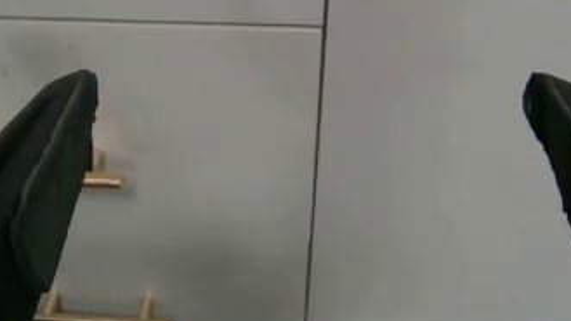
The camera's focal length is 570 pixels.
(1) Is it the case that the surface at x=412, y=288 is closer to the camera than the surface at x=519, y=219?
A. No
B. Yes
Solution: A
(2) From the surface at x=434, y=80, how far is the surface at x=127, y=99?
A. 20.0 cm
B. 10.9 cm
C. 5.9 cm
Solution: A
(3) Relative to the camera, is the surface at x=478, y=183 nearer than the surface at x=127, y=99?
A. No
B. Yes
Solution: A
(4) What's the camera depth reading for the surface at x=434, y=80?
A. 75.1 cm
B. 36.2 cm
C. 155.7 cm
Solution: B
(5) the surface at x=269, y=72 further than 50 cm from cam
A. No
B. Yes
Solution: A
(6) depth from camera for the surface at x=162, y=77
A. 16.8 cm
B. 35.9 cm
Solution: B
